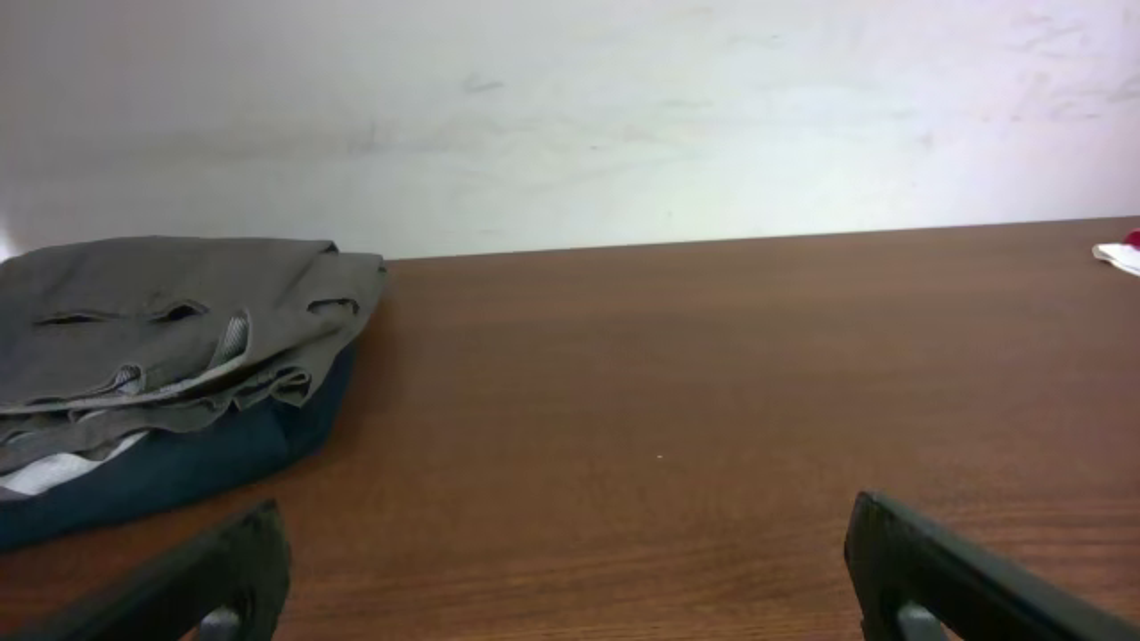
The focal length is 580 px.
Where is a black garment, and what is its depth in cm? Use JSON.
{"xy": [175, 469], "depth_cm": 30.0}
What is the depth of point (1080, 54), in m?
0.555
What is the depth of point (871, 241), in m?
0.614
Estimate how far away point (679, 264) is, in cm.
58.0
